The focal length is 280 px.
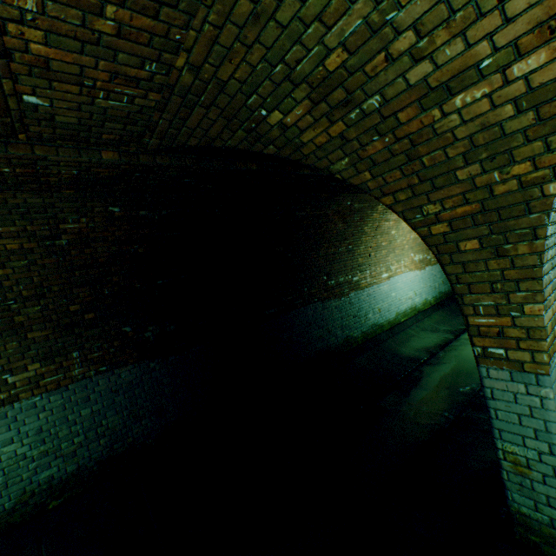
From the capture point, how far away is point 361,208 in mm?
7375

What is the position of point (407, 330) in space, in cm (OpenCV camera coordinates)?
(453, 184, 976)

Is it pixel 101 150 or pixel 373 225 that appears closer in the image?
pixel 101 150

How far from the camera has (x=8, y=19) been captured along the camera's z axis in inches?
51.4

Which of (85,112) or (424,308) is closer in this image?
(85,112)

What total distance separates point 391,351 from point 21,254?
28.9 feet

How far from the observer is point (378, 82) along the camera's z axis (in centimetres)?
171

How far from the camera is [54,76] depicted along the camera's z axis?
167cm

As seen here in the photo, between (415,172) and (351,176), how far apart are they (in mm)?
513

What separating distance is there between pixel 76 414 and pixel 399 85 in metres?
5.74

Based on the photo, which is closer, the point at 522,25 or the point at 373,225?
the point at 522,25

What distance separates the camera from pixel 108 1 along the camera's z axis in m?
1.32

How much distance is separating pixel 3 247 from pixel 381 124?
438 centimetres

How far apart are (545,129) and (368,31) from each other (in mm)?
1119

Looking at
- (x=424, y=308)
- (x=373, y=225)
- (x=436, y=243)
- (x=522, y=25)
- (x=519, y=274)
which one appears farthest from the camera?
(x=424, y=308)

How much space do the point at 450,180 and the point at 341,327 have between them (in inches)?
257

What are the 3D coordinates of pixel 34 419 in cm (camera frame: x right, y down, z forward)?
(-354, 205, 404)

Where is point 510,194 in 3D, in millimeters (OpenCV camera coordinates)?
(1540, -556, 1843)

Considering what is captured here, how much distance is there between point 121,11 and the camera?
1376mm

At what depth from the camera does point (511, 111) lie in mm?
1571

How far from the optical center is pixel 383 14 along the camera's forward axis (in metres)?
1.40

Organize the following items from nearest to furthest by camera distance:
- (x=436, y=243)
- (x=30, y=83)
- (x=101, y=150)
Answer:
(x=30, y=83), (x=436, y=243), (x=101, y=150)

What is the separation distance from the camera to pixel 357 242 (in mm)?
8422
